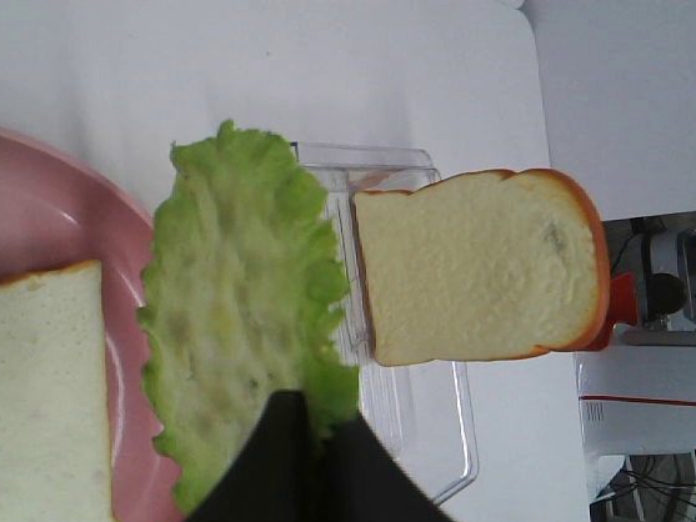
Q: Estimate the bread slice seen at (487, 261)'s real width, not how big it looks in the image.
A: 13.2 centimetres
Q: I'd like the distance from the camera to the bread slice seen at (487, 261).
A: 32.6 centimetres
